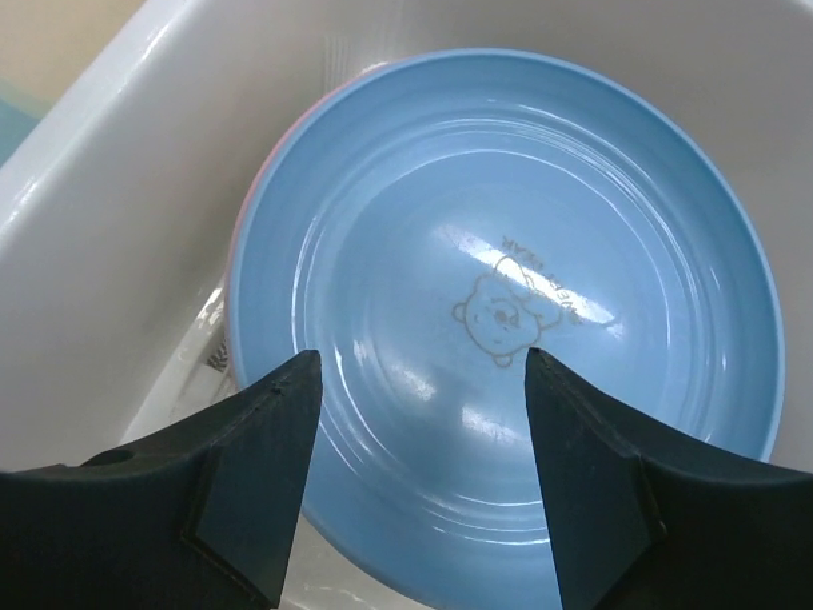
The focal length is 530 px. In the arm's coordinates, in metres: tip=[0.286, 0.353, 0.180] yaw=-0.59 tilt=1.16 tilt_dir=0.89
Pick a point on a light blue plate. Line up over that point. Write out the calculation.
Light blue plate: pixel (475, 206)
Going straight down, the gripper lands at: (401, 378)
Gap right in the image ≈ 0.028 m
Gap up in the image ≈ 0.068 m
Image right, in the arm's axes = (cos(yaw), sin(yaw)) = (cos(-0.59), sin(-0.59)) = (0.831, -0.556)
Image up, in the arm's axes = (-sin(yaw), cos(yaw)) = (0.556, 0.831)
Move = gap right * image right + gap up * image up = 0.028 * (0.831, -0.556) + 0.068 * (0.556, 0.831) = (0.061, 0.041) m
Target = tip + move = (0.286, 0.353) + (0.061, 0.041) = (0.347, 0.394) m
Distance to move = sqrt(0.061^2 + 0.041^2) = 0.073 m
Already lined up (within 0.02 m)? 0.073 >= 0.02, so no
